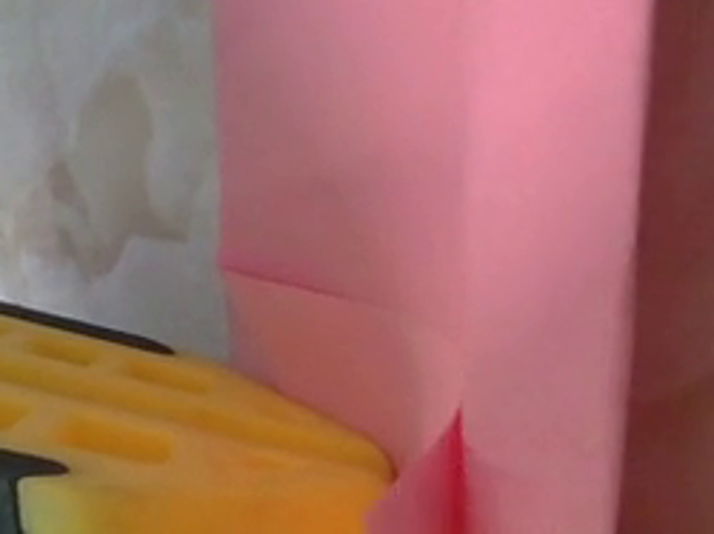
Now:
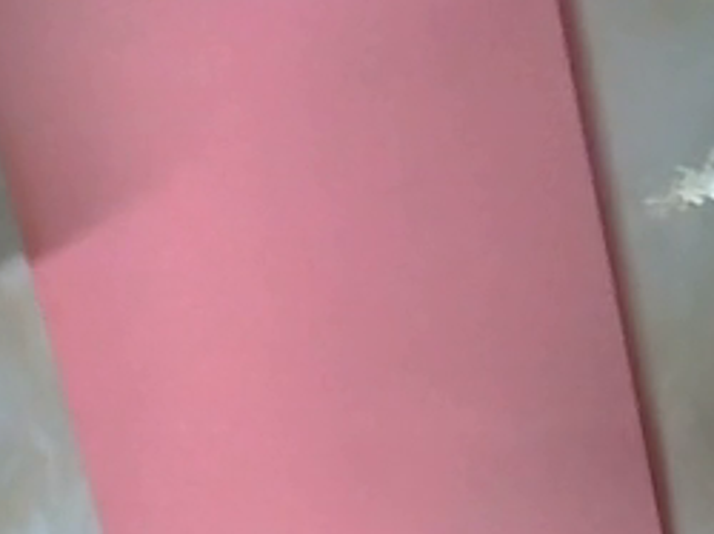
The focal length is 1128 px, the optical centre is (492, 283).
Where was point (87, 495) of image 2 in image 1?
out of view
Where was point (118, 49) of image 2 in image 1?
[346, 301]
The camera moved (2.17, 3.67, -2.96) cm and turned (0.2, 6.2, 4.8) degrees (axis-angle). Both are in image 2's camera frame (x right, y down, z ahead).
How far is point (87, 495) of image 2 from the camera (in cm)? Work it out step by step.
In image 1: out of view, so can't triangulate
Depth ≈ 18.5 cm
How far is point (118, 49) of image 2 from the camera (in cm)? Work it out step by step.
In image 1: (346, 301)
Lens distortion: small
With the camera's turn undone = (346, 301) rotated by (-0.2, -6.2, -4.8) degrees = (222, 323)
Shift in y = 323 − 49 = 274 px
Pixels from centre = 323 − 283 = 40 px
Depth = (focal length × move down − pixels from centre × move ahead) ÷ shift = (1128 × 3.67 − 40 × (-2.96)) ÷ 274 = (4139.76 − (-118.4)) ÷ 274 = 4258.16 ÷ 274 = 15.5 cm
